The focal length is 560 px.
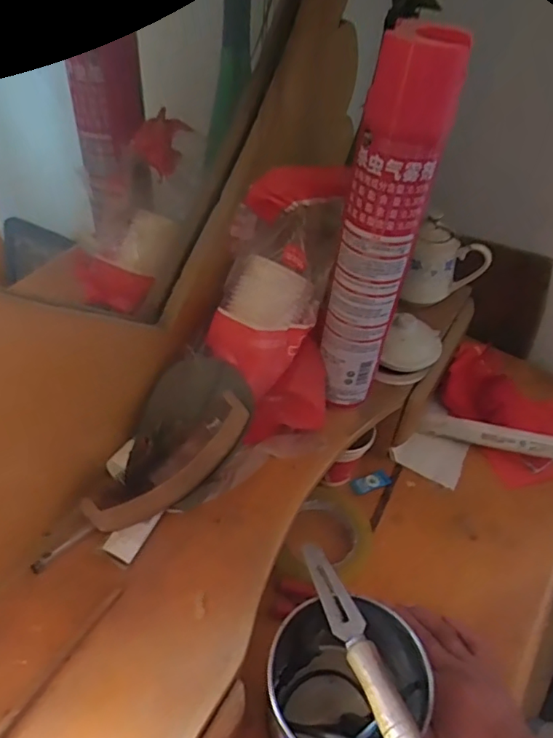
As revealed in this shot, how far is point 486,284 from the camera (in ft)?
3.266

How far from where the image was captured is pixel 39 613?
415 millimetres

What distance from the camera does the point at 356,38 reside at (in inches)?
21.60

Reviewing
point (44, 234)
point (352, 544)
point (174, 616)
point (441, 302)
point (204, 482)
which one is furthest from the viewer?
point (44, 234)

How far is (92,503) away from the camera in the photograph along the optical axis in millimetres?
461

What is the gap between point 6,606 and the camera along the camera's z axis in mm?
415

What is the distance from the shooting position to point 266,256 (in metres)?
0.495

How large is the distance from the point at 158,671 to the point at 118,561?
89 millimetres

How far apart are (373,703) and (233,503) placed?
0.642 feet

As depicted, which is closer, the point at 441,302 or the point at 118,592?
the point at 118,592

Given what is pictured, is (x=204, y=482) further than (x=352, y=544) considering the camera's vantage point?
No

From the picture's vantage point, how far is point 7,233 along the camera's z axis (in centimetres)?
126.5

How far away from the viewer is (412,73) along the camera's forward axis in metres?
0.378

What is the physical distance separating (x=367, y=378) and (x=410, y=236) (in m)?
0.159

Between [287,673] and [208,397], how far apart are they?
22.9 cm

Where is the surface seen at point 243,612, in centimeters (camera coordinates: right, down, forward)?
(-2.5, 18.7, 43.1)

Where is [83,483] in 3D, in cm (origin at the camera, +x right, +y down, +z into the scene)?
(-16.7, 9.9, 48.5)

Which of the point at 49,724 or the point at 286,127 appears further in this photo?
the point at 286,127

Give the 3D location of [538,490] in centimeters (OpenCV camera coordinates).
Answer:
(31.2, 14.5, 67.0)

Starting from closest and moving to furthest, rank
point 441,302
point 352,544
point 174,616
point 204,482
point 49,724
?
point 49,724 < point 174,616 < point 204,482 < point 352,544 < point 441,302

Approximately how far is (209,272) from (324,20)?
0.844 ft

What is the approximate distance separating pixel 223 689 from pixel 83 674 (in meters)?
0.098

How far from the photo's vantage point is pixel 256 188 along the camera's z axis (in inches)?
18.08
